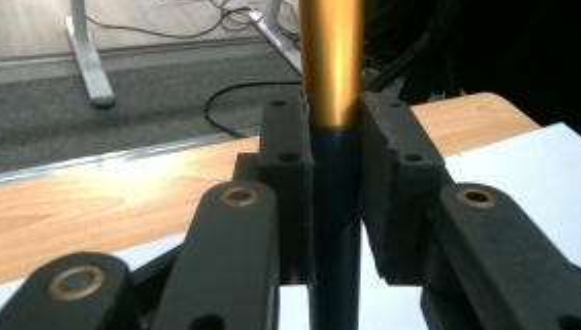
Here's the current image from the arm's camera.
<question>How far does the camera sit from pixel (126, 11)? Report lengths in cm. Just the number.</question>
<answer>188.7</answer>
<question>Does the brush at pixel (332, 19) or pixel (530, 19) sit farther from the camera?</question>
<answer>pixel (530, 19)</answer>
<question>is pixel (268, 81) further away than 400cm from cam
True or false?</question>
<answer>false</answer>
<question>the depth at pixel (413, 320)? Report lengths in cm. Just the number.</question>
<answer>29.5</answer>
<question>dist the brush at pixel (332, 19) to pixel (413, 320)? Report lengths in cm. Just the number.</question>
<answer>25.0</answer>
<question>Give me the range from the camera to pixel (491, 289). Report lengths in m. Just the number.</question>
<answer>0.060</answer>
